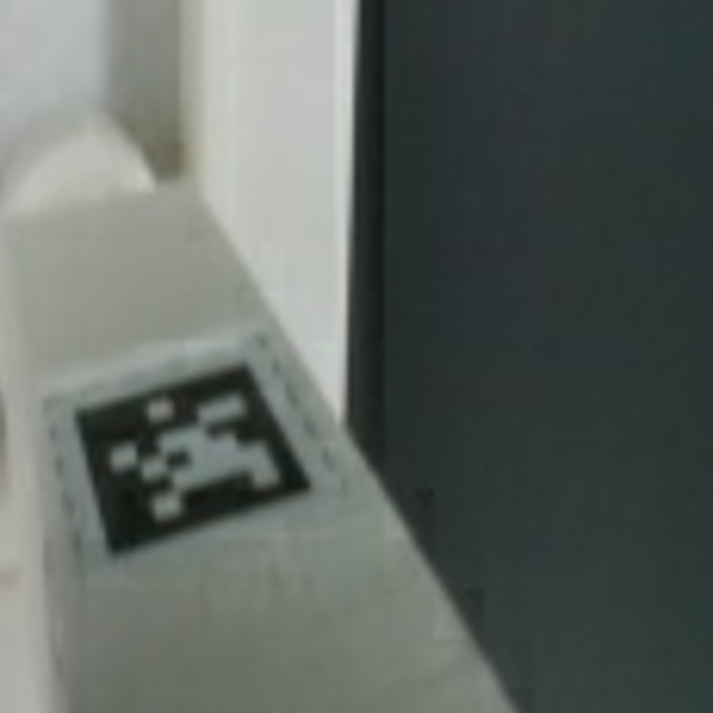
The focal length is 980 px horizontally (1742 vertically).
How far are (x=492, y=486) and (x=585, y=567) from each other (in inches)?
1.06

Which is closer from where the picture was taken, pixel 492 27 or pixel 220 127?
pixel 220 127

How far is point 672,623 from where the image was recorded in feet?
0.791

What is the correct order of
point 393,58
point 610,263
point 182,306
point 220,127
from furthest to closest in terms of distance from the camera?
1. point 610,263
2. point 393,58
3. point 220,127
4. point 182,306

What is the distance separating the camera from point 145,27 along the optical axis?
0.178 metres

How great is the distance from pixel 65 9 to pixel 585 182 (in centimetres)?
11.2

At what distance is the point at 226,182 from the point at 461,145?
0.063 m

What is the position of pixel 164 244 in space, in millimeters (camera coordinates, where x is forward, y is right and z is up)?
(118, -23, 8)

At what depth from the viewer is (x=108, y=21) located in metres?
0.176

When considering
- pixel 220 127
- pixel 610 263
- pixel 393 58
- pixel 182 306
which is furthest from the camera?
pixel 610 263

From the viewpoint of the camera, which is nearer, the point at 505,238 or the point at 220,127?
the point at 220,127

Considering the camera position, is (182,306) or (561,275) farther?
(561,275)

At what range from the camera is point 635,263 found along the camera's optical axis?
0.738ft

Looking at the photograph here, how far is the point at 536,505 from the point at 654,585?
0.110 feet

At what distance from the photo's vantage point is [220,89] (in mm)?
160

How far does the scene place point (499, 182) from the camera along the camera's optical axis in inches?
8.32

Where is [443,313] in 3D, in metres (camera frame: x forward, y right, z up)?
(0.211, 0.018, 0.005)

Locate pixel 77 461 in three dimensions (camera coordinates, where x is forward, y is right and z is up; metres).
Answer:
(0.093, -0.027, -0.006)

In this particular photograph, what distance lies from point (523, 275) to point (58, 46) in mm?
102

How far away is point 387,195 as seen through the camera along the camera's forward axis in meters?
0.203

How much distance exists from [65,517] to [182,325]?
0.075 feet

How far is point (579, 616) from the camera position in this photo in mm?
232

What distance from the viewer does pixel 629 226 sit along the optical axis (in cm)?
22.3
